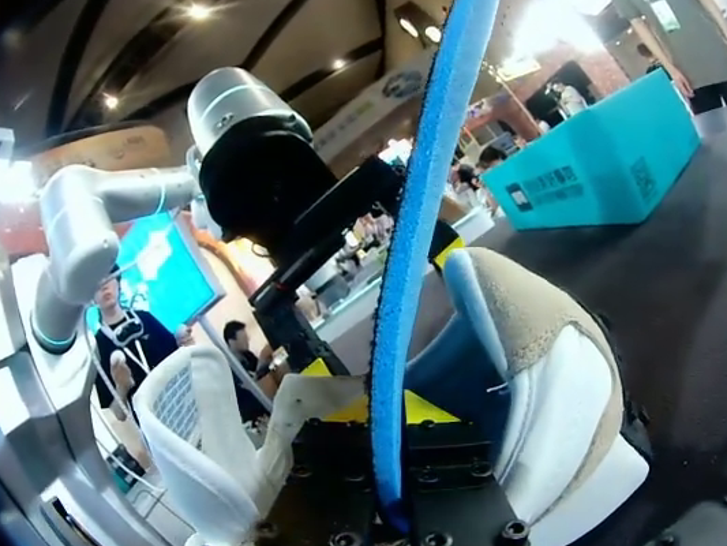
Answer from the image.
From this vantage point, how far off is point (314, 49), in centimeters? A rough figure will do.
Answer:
About 464 cm
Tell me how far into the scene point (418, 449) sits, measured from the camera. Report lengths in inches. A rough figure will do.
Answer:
About 3 in
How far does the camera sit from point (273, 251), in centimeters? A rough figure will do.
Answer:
About 19 cm
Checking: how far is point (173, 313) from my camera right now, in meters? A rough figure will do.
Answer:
About 1.28 m
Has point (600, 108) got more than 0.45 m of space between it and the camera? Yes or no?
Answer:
No
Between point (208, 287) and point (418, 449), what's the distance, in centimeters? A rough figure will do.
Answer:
About 146 cm
